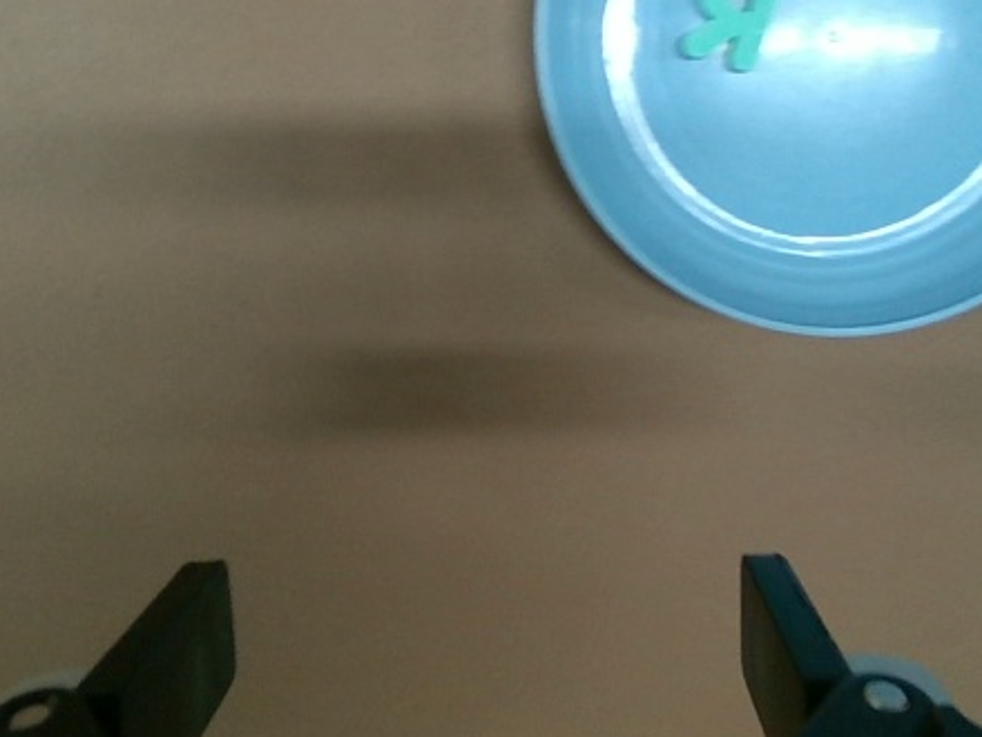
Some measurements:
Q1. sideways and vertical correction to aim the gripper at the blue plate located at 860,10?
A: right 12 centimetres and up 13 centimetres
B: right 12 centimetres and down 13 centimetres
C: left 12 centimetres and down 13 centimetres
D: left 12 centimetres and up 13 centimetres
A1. A

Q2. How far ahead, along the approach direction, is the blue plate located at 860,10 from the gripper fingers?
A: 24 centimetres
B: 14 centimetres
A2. B

